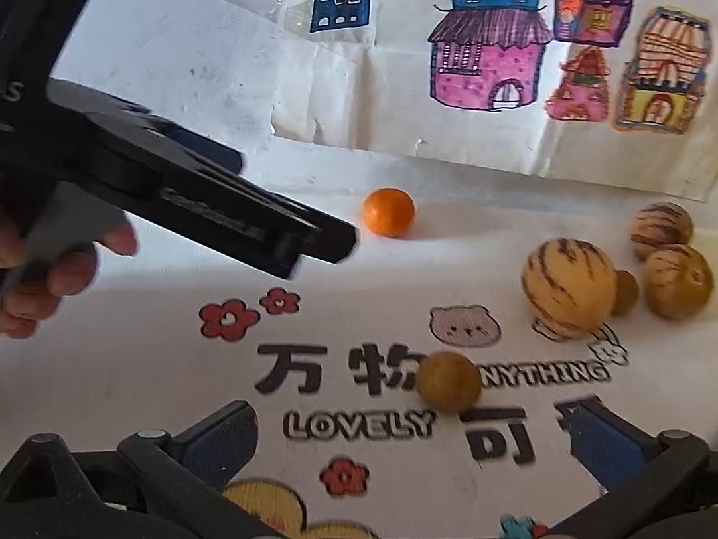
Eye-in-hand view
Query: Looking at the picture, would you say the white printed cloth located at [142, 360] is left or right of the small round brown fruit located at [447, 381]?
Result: Left.
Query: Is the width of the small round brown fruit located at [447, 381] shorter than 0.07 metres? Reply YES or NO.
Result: YES.
